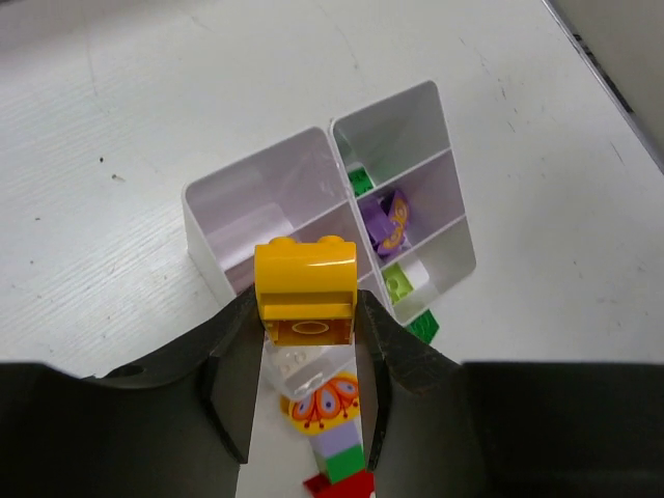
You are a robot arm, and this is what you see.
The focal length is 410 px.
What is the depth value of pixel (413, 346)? Its depth is about 9.2 cm.
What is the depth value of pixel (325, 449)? Its depth is about 31.1 cm.
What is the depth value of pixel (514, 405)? Its depth is about 3.2 cm.
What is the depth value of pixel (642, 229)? Its depth is about 52.4 cm.
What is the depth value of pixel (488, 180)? Its depth is about 45.7 cm.
